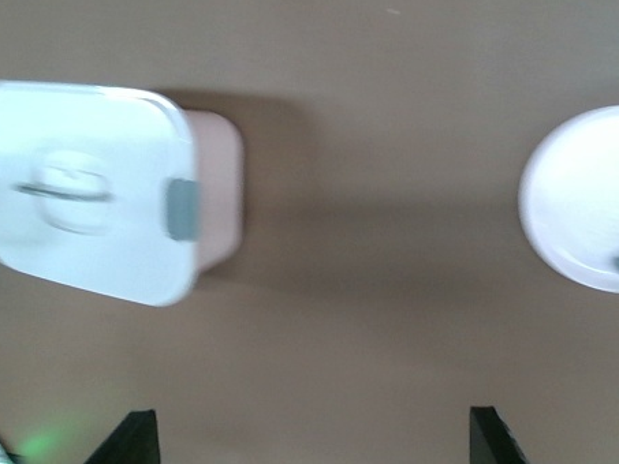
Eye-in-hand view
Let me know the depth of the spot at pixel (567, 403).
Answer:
22.4in
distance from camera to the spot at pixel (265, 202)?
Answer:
27.4in
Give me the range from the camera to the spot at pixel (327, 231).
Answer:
26.1in
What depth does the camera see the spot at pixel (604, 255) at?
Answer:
20.4in
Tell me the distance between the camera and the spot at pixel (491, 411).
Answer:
5.8in
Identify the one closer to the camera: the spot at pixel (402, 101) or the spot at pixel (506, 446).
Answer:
The spot at pixel (506, 446)
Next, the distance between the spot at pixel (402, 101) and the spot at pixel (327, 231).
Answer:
7.2in
